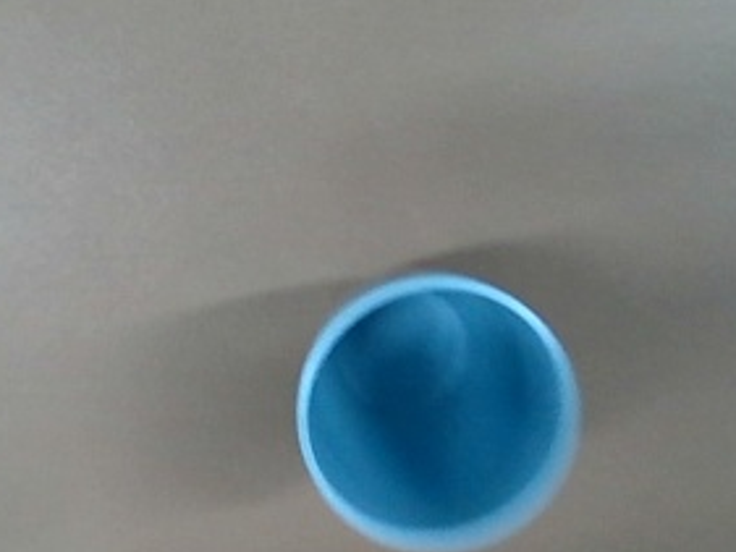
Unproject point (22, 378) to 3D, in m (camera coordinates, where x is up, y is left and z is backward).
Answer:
(-0.039, 0.133, -0.378)

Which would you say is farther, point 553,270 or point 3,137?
point 553,270

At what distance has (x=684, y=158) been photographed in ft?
1.285

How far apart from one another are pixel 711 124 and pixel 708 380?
0.097 metres

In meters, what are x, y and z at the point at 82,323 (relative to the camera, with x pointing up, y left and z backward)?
(-0.018, 0.109, -0.377)

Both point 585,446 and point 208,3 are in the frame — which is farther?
point 585,446

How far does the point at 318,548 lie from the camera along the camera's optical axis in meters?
0.396

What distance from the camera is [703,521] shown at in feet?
1.343

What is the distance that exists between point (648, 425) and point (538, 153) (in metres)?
0.114

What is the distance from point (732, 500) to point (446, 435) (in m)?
0.124

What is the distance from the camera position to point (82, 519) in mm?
386

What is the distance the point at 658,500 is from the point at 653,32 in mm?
178

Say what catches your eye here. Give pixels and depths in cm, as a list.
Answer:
- blue cup (438, 412): 38.3 cm

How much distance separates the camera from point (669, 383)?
0.401 m

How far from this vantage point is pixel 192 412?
1.264 ft

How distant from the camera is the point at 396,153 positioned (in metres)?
0.382

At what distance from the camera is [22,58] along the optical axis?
0.365 m
